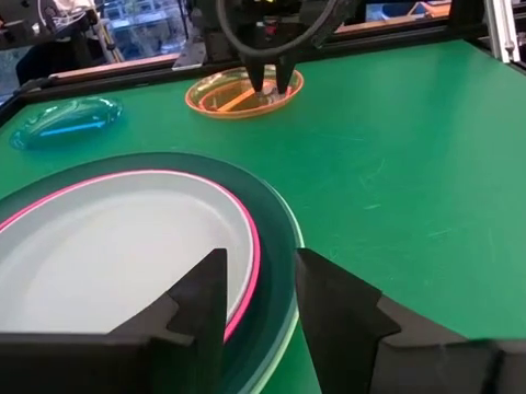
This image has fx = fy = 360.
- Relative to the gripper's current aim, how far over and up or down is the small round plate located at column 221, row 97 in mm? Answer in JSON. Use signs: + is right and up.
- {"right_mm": -19, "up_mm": 21}
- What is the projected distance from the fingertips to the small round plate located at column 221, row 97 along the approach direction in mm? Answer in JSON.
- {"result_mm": 423}
